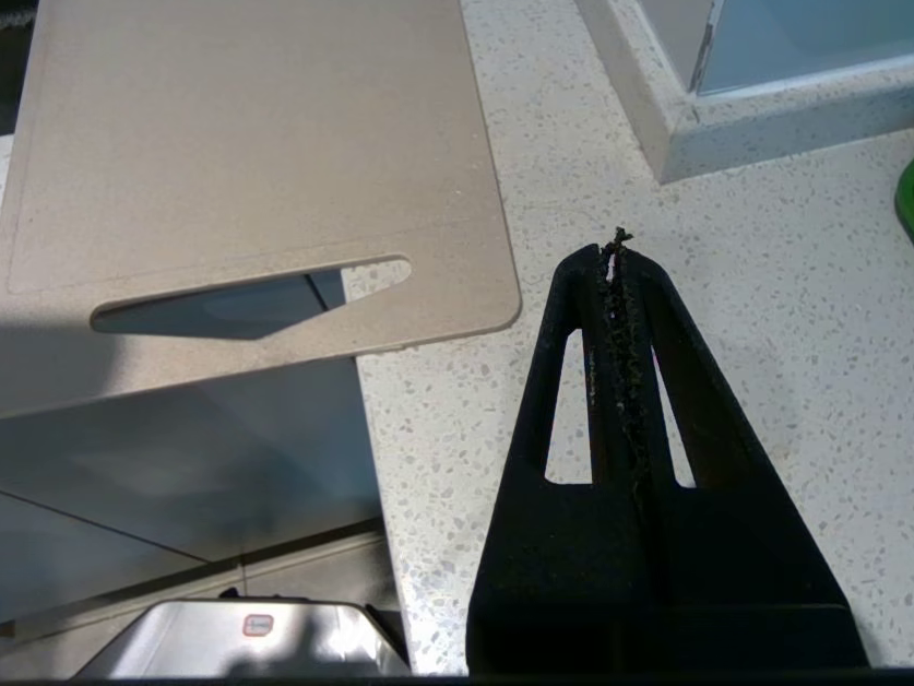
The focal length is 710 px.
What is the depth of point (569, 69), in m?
0.403
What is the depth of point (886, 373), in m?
0.318
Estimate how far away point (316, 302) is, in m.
0.339
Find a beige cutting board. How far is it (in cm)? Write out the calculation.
Location: (250, 130)
Opposite edges: (11, 162), (475, 81)
Apparent size = √((475 − 11)² + (162 − 81)²) = 471 px
Actual size ≈ 24.8 cm
Depth = focal length × actual size / apparent size = 710 × 24.8 / 471 = 37.4 cm
